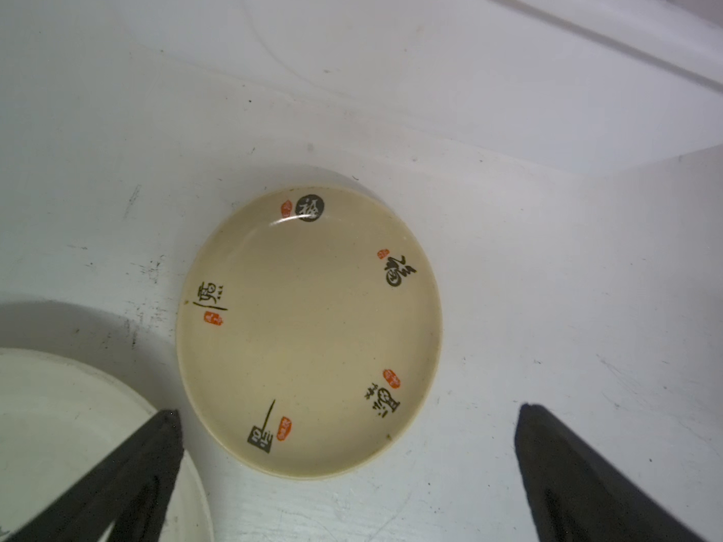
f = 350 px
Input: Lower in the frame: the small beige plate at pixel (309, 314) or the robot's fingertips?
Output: the robot's fingertips
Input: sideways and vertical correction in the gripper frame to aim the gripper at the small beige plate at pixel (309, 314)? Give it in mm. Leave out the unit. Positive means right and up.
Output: (-26, -47)
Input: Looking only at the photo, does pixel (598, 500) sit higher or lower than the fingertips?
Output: lower
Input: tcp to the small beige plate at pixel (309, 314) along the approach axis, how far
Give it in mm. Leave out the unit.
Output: 101
